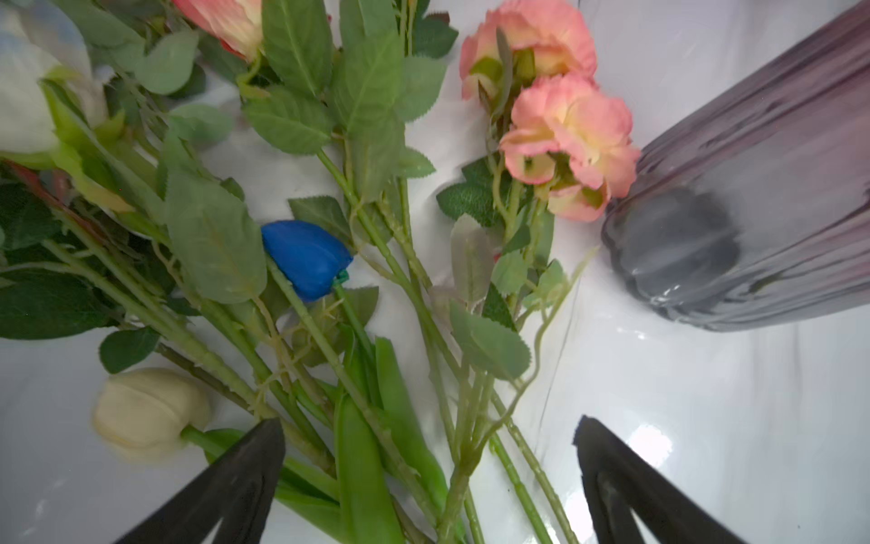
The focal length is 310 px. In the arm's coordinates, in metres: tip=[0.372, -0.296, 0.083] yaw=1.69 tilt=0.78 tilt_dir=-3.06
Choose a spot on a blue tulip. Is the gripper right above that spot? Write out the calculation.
Blue tulip: at (309, 254)
Where the gripper would land: (426, 411)
Error right in the picture ≈ -0.057 m
Error up in the picture ≈ 0.068 m
Picture right, in the arm's axes = (cos(yaw), sin(yaw)) = (cos(1.69), sin(1.69)) = (-0.119, 0.993)
Picture up, in the arm's axes = (-sin(yaw), cos(yaw)) = (-0.993, -0.119)
Move = error right · picture right + error up · picture up = -0.057 · (-0.119, 0.993) + 0.068 · (-0.993, -0.119) = (-0.061, -0.065) m
New position = tip + move = (0.372, -0.296) + (-0.061, -0.065) = (0.311, -0.361) m
Distance to move = √((-0.061)² + (-0.065)²) = 0.089 m
Lined up (within 0.02 m)? 0.089 ≥ 0.02, so no
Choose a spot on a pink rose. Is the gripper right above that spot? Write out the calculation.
Pink rose: at (542, 25)
Where the gripper would land: (426, 411)
Error right in the picture ≈ 0.052 m
Error up in the picture ≈ 0.161 m
Picture right, in the arm's axes = (cos(yaw), sin(yaw)) = (cos(1.69), sin(1.69)) = (-0.119, 0.993)
Picture up, in the arm's axes = (-sin(yaw), cos(yaw)) = (-0.993, -0.119)
Move = error right · picture right + error up · picture up = 0.052 · (-0.119, 0.993) + 0.161 · (-0.993, -0.119) = (-0.166, 0.032) m
New position = tip + move = (0.372, -0.296) + (-0.166, 0.032) = (0.206, -0.264) m
Distance to move = √((-0.166)² + 0.032²) = 0.169 m
Lined up (within 0.02 m)? 0.169 ≥ 0.02, so no
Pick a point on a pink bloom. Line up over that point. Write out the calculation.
Pink bloom: at (231, 19)
Where the gripper would land: (426, 411)
Error right in the picture ≈ -0.092 m
Error up in the picture ≈ 0.163 m
Picture right, in the arm's axes = (cos(yaw), sin(yaw)) = (cos(1.69), sin(1.69)) = (-0.119, 0.993)
Picture up, in the arm's axes = (-sin(yaw), cos(yaw)) = (-0.993, -0.119)
Move = error right · picture right + error up · picture up = -0.092 · (-0.119, 0.993) + 0.163 · (-0.993, -0.119) = (-0.151, -0.111) m
New position = tip + move = (0.372, -0.296) + (-0.151, -0.111) = (0.221, -0.407) m
Distance to move = √((-0.151)² + (-0.111)²) = 0.187 m
Lined up before the move (within 0.02 m)? 0.187 ≥ 0.02, so no
